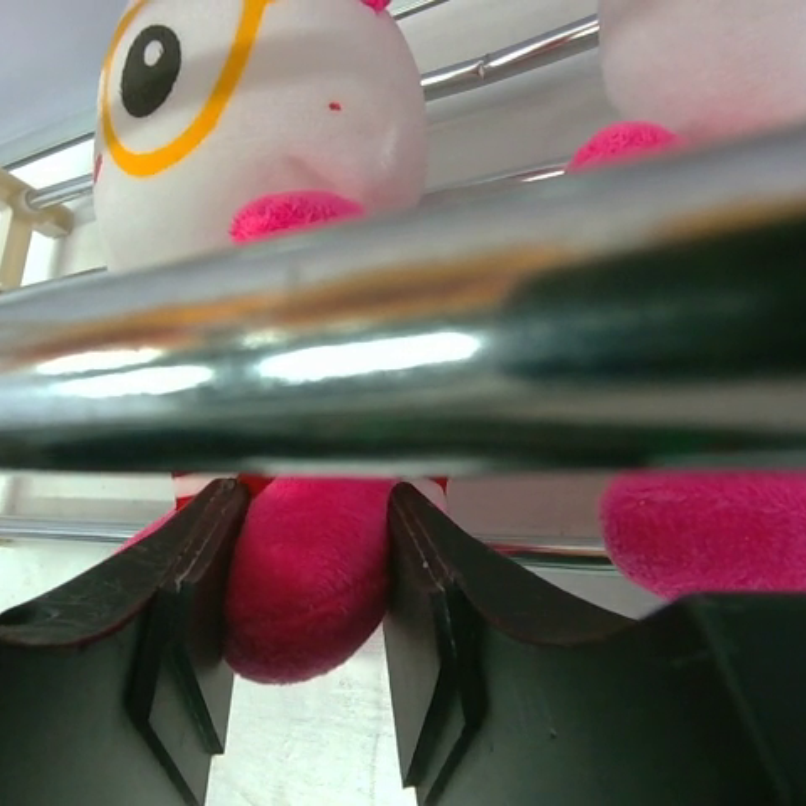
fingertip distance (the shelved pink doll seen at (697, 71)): 11 centimetres
